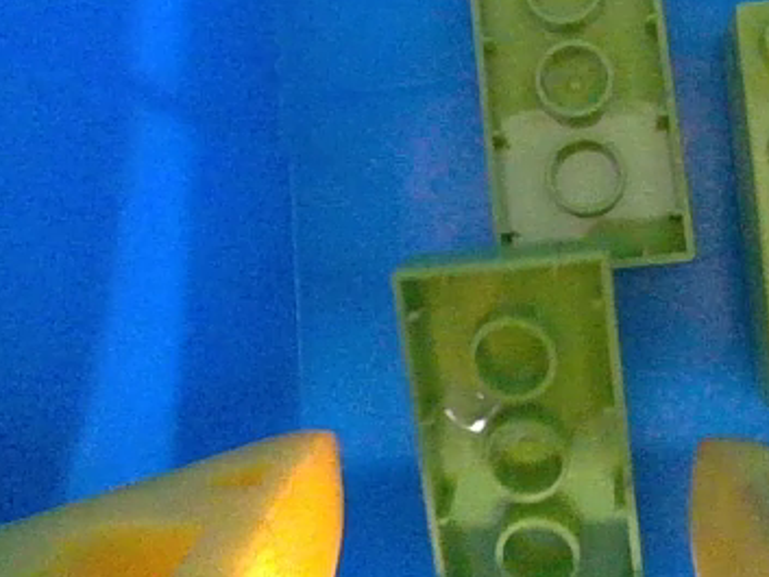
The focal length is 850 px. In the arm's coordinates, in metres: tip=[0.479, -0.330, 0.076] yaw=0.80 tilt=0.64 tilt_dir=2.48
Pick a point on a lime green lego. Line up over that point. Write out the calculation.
Lime green lego: at (584, 166)
Going straight down, the gripper lands at: (534, 435)
Gap right in the picture ≈ 0.008 m
Gap up in the picture ≈ 0.043 m
Picture right, in the arm's axes = (cos(yaw), sin(yaw)) = (cos(0.80), sin(0.80)) = (0.697, 0.717)
Picture up, in the arm's axes = (-sin(yaw), cos(yaw)) = (-0.717, 0.697)
Move = gap right * picture right + gap up * picture up = 0.008 * (0.697, 0.717) + 0.043 * (-0.717, 0.697) = (-0.025, 0.036) m
Target = tip + move = (0.479, -0.330) + (-0.025, 0.036) = (0.454, -0.294) m
Distance to move = sqrt((-0.025)^2 + 0.036^2) = 0.044 m
Lined up before the move (within 0.02 m)? 0.044 >= 0.02, so no
